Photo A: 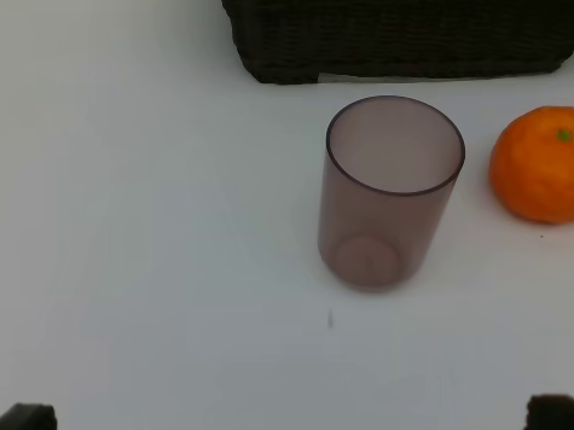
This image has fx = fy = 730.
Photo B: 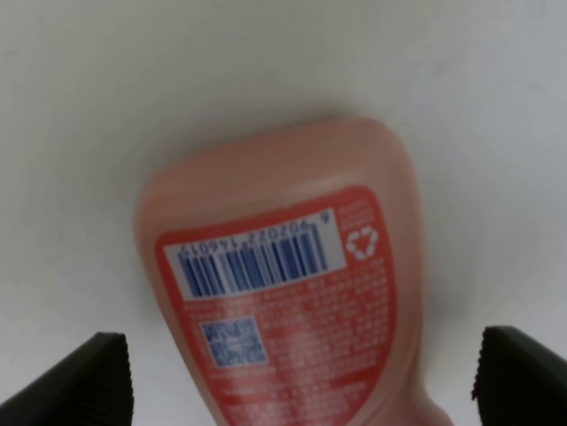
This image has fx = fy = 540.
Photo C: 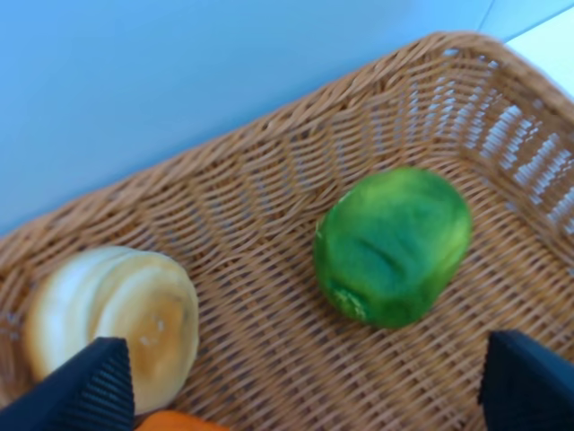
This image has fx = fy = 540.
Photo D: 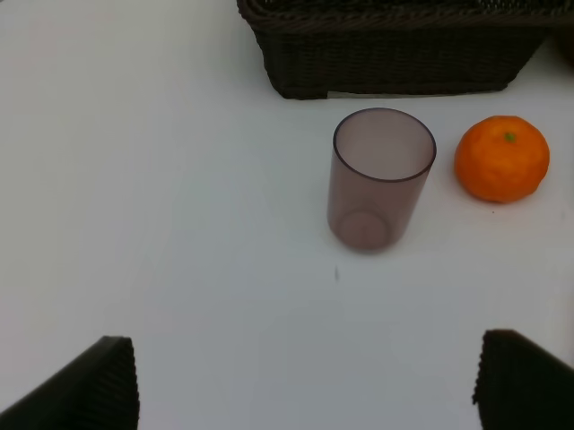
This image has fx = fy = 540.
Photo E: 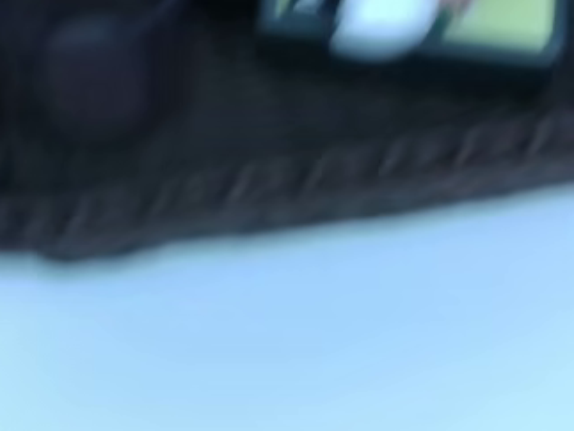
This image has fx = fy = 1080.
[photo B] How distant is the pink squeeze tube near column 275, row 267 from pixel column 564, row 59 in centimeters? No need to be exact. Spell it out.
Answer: eight centimetres
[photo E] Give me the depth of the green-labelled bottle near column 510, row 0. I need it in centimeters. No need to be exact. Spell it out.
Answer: thirty-eight centimetres
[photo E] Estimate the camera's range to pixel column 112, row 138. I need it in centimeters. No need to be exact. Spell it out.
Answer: thirty-nine centimetres
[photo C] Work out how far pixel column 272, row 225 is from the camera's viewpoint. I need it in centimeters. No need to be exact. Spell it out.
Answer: thirty-three centimetres
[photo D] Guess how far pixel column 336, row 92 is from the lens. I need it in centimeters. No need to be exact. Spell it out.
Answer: fifty-two centimetres
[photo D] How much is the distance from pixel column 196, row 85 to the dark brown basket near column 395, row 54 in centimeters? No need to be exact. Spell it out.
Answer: nineteen centimetres
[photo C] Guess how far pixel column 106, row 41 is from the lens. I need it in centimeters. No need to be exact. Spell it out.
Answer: twenty-three centimetres
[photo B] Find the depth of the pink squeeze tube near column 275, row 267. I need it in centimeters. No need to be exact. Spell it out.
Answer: eleven centimetres
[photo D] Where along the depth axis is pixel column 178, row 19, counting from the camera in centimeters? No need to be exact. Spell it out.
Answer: sixty centimetres
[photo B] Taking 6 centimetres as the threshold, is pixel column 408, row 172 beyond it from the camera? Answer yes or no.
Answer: yes
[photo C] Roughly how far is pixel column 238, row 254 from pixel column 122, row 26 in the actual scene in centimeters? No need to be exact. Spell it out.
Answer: fifteen centimetres
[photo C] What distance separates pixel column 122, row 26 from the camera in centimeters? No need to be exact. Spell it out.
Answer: twenty-three centimetres
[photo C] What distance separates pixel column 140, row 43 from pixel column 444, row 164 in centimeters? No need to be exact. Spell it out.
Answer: twenty-one centimetres
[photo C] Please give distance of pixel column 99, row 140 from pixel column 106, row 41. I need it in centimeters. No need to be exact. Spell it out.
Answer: six centimetres
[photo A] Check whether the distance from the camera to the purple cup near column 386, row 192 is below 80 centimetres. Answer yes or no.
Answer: yes
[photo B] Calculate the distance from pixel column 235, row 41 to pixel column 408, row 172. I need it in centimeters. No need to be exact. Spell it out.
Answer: five centimetres
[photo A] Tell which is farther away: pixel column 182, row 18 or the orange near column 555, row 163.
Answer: pixel column 182, row 18
